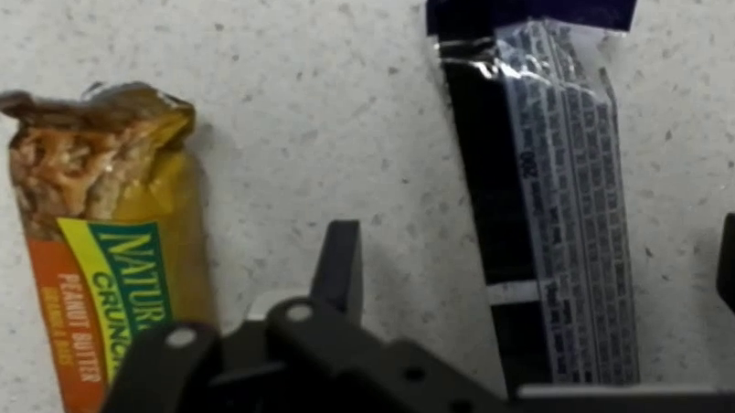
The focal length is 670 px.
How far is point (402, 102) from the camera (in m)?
0.171
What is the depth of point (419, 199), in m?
0.181
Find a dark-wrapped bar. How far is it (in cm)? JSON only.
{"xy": [556, 214], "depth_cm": 16.3}
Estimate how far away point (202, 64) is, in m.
0.170
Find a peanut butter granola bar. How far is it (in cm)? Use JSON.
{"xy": [108, 259], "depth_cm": 16.8}
